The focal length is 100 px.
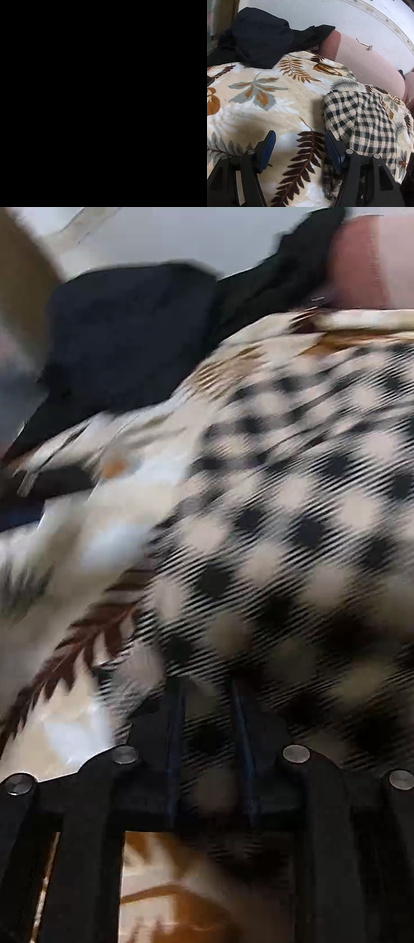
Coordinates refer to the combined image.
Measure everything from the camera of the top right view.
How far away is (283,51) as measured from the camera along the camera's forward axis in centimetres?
36.8

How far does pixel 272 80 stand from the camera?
0.30 m

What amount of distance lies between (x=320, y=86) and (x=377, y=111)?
0.707 feet

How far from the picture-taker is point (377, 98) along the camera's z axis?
284 mm

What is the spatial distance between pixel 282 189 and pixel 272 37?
482 millimetres

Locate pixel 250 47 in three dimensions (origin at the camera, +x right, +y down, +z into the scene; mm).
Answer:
(-228, -225, 289)

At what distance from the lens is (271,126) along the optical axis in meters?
0.20

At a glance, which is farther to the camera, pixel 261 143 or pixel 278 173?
pixel 278 173

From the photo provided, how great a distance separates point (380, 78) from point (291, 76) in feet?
1.90

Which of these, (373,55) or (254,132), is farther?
(373,55)

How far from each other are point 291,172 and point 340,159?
0.12m

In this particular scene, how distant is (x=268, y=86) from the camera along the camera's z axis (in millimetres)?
283

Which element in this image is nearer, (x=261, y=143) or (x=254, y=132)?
(x=261, y=143)

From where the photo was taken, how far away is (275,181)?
0.12 m

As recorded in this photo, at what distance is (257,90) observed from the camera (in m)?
0.26

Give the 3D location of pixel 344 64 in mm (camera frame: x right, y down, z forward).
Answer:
(203, -229, 522)

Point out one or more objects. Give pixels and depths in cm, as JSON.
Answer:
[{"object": "black-and-cream checked garment", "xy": [357, 114], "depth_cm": 21.6}, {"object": "pink cushion", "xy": [370, 63], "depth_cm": 50.1}]

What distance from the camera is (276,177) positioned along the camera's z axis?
125mm
